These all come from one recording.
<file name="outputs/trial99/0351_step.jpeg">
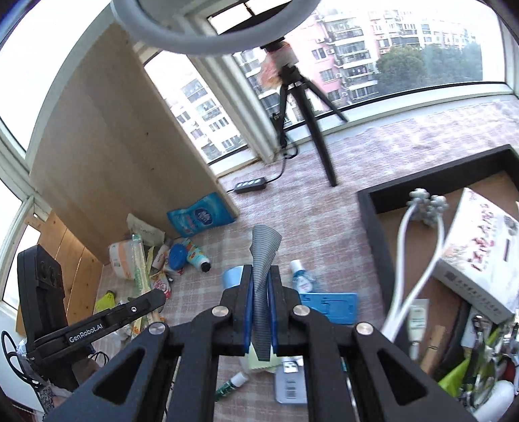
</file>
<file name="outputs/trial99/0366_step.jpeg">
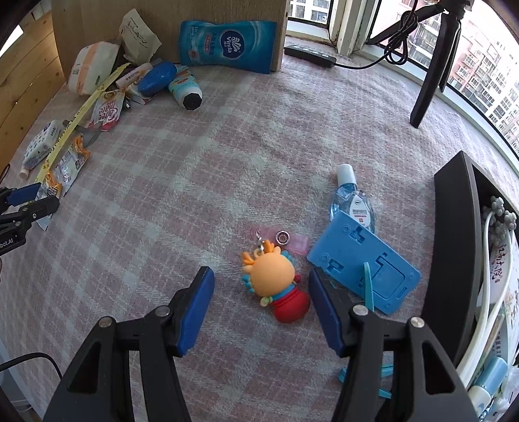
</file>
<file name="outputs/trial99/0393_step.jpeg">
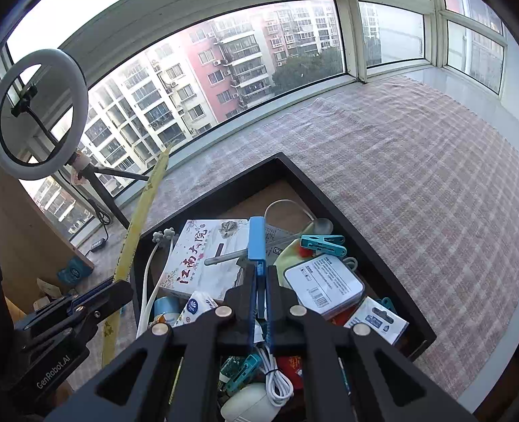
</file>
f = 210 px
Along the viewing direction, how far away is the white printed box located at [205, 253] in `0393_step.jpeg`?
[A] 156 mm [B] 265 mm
B

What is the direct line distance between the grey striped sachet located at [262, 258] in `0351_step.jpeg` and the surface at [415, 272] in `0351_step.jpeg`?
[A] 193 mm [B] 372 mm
A

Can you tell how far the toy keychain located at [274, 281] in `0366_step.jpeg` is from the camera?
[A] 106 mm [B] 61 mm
A

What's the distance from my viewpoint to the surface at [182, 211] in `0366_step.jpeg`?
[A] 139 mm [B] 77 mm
A

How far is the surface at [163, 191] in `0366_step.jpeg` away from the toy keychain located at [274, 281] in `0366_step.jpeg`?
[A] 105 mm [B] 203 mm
A

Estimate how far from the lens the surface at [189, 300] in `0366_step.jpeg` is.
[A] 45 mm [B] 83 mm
B

